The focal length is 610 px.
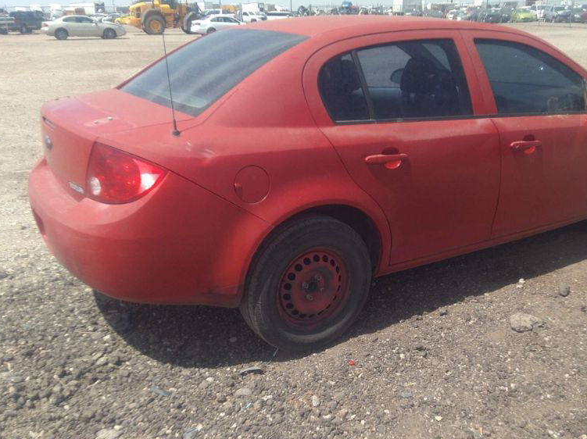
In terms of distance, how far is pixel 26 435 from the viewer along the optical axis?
2.72 m

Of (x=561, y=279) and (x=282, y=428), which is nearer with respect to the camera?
(x=282, y=428)

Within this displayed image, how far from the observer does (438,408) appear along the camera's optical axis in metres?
2.85

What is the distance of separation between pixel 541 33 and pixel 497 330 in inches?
1564

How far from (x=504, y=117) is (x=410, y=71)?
0.69 m

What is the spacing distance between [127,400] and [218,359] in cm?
53

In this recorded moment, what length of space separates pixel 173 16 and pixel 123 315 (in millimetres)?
42273

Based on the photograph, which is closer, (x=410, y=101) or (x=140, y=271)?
(x=140, y=271)

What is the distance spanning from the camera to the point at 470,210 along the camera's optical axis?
370 cm

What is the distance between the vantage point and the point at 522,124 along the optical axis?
379 cm

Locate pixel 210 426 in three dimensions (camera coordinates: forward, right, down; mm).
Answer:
(2789, -377, 943)

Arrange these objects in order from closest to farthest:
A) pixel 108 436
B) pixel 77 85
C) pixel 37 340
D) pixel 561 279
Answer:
pixel 108 436
pixel 37 340
pixel 561 279
pixel 77 85

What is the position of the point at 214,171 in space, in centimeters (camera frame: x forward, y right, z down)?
(284, -36, -22)

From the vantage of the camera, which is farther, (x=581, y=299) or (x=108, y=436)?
(x=581, y=299)

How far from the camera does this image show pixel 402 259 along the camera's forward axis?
11.8 feet

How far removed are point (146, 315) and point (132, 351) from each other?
388mm

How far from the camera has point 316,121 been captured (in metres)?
3.15

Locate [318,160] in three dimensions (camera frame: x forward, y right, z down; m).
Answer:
(3.08, 0.13, -0.29)

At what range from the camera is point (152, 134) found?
2913 millimetres

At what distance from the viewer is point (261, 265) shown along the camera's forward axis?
307 cm

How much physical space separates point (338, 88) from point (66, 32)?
129ft

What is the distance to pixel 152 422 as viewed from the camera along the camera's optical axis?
2814 mm

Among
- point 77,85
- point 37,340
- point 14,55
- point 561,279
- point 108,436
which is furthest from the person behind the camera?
point 14,55
